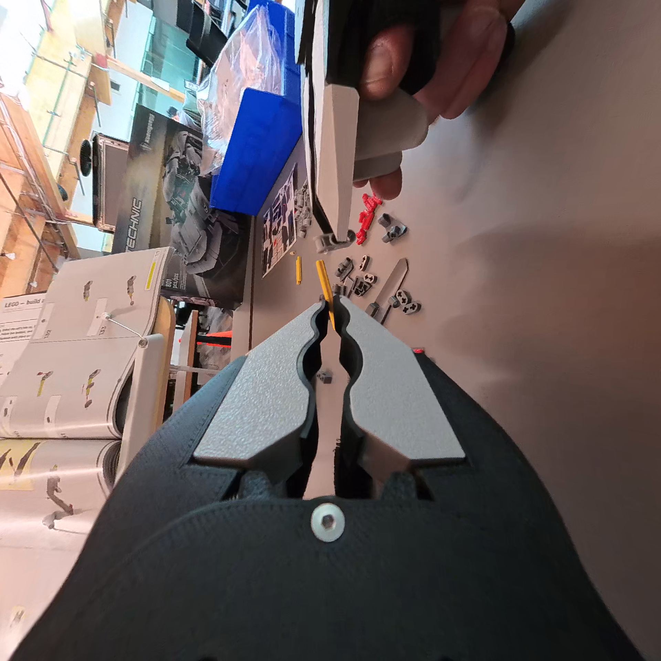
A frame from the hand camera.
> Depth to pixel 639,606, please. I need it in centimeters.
10.3 cm
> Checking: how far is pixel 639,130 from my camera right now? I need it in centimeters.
11.9 cm
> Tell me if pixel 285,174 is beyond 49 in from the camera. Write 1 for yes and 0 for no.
0
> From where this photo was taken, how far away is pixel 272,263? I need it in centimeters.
50.9 cm
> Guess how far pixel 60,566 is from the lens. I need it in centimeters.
28.7 cm
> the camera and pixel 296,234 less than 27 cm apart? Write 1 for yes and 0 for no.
0
